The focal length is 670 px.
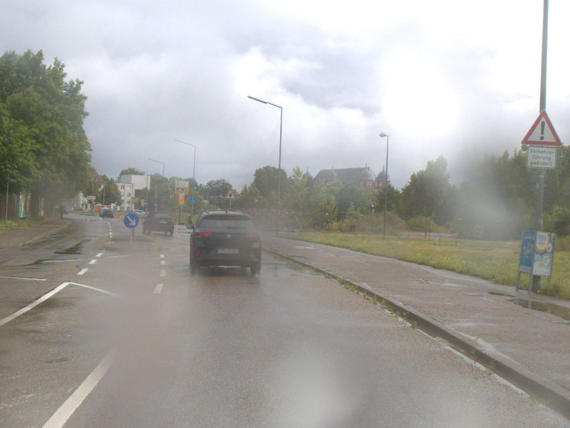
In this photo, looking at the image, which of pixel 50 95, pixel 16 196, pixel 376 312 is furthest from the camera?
pixel 50 95

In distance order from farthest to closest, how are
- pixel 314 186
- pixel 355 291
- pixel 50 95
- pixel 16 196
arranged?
1. pixel 314 186
2. pixel 50 95
3. pixel 16 196
4. pixel 355 291

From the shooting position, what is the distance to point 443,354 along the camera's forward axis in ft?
25.3

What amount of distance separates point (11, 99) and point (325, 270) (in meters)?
41.6

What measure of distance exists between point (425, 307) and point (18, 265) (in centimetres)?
1224

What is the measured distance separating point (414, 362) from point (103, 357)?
11.0 feet

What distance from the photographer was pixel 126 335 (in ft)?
28.6

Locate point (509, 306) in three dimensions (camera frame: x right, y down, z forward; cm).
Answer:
(389, 153, 1188)

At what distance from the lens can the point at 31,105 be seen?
4801 centimetres

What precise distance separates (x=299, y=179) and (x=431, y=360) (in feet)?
205

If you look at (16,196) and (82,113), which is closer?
(16,196)

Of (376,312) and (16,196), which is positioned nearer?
(376,312)

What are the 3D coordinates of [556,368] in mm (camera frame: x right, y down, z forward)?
(2684, 1453, 6779)

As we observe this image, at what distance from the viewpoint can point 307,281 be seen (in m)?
16.0

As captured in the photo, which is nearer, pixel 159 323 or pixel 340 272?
pixel 159 323

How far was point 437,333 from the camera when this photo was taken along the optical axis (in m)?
9.22

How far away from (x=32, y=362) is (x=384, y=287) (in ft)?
29.5

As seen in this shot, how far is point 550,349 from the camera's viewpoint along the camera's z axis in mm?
7905

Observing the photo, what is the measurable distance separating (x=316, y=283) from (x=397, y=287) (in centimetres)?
212

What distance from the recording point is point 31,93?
4948 centimetres

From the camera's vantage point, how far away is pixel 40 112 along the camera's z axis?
49127 mm

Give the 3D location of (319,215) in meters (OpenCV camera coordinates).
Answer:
(3.56, 0.13, 69.11)

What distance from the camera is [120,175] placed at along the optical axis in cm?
2555
